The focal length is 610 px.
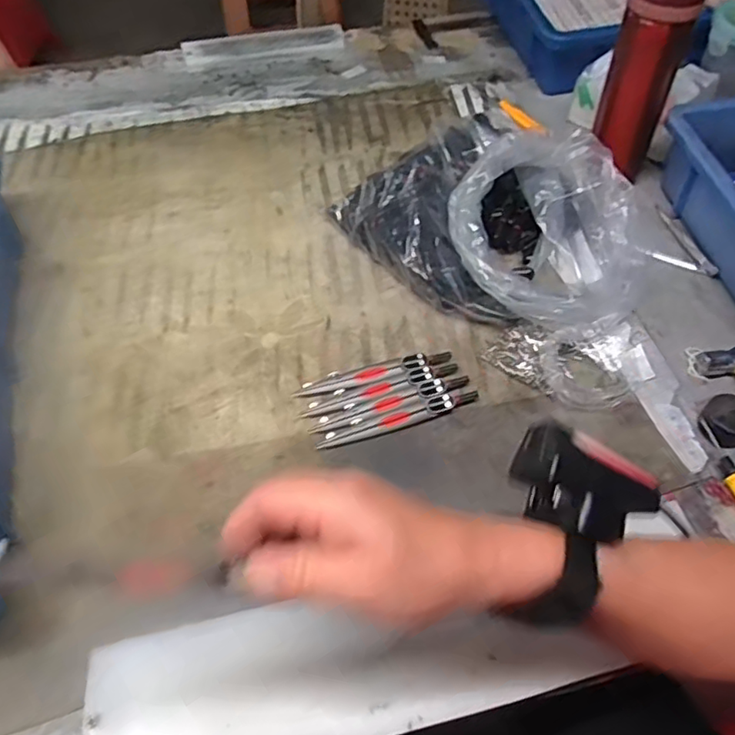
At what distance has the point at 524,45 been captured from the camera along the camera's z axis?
2.488ft

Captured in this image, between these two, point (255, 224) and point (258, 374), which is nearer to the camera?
point (258, 374)

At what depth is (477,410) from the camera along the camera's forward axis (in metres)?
0.477

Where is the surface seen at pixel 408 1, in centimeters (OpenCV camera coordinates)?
(7.5, -64.2, 113.2)

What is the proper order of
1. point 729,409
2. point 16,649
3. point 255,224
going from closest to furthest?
1. point 16,649
2. point 729,409
3. point 255,224

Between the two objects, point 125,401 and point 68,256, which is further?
point 68,256

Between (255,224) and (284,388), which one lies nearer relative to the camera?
(284,388)

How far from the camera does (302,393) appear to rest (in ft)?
1.628

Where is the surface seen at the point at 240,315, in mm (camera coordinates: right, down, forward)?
(-112, -44, 555)

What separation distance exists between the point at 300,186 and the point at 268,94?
16.9cm

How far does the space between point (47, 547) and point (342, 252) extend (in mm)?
352

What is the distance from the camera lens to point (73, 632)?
0.385 meters

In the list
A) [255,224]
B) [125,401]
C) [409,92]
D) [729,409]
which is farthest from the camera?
[409,92]

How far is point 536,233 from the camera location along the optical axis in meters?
0.576

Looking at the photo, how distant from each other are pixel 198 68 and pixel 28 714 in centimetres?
71.0

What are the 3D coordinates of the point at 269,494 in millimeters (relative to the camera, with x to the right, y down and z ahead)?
(-41, 55, 257)

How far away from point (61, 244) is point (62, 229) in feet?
0.059

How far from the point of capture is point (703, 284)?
55.8cm

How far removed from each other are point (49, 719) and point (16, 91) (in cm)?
70.1

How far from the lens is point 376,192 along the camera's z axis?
57.2 cm

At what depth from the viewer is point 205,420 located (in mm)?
486

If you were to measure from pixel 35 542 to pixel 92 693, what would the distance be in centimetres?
11.6

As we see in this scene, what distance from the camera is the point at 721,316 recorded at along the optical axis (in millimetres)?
535
